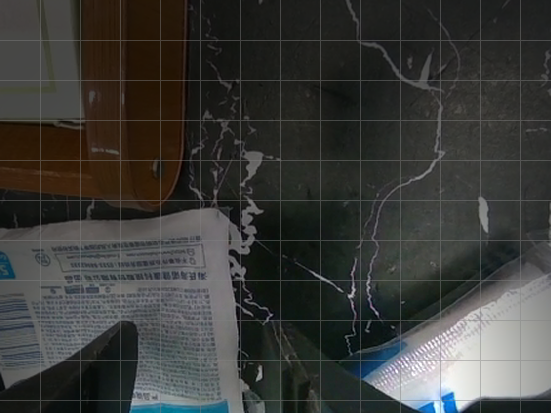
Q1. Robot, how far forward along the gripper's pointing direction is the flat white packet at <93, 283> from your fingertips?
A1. 1.2 centimetres

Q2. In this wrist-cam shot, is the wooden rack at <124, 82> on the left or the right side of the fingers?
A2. left

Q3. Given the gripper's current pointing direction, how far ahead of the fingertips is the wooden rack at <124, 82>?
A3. 2.1 centimetres

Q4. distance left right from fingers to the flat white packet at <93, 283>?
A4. left 3.2 centimetres

